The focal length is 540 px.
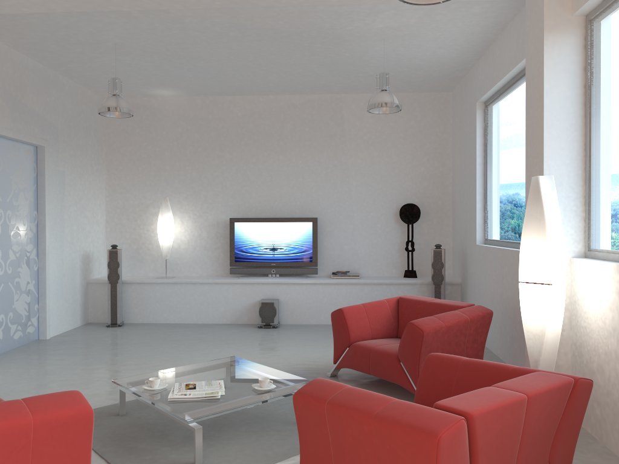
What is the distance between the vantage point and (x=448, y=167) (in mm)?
8301

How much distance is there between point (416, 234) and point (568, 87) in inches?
177

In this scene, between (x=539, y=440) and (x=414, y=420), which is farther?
(x=539, y=440)

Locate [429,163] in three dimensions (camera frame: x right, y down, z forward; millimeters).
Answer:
(1861, -1064, 8314)

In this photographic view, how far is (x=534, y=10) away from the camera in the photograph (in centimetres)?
422

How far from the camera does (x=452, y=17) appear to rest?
5.31 m

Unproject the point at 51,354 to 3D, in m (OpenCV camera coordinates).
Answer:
(-2.90, 1.38, 6.03)

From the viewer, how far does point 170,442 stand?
3.56 metres

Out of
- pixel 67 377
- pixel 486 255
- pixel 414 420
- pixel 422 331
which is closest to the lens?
pixel 414 420

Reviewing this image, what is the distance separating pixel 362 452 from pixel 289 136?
21.9 feet

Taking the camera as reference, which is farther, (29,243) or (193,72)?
(193,72)

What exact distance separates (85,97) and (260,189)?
292cm

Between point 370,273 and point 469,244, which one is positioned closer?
point 469,244

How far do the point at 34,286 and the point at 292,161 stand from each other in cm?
403

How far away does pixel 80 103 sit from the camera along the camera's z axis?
25.6 feet

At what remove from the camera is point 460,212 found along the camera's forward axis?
7.69 m

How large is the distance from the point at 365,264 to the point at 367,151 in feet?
5.80

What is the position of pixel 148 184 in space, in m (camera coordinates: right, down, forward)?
(-2.58, -0.76, 8.58)

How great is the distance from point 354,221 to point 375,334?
3.54m

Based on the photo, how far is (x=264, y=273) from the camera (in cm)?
824

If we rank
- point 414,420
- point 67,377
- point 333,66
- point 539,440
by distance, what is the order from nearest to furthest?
1. point 414,420
2. point 539,440
3. point 67,377
4. point 333,66

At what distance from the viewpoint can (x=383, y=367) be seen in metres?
4.46

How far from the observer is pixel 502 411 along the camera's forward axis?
2.14 meters
